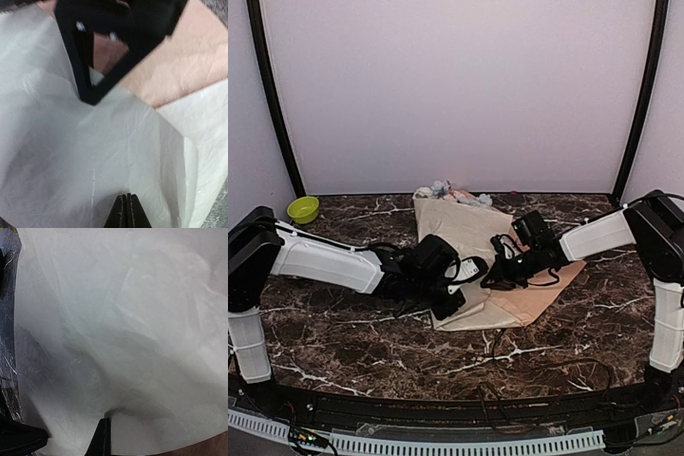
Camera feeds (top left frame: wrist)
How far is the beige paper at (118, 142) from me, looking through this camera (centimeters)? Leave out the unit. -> 13
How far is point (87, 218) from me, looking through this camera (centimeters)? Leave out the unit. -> 12
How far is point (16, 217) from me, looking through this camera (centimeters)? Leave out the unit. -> 12
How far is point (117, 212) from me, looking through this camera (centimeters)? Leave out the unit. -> 7
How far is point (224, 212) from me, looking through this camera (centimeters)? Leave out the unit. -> 10
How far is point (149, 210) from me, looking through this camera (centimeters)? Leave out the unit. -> 11
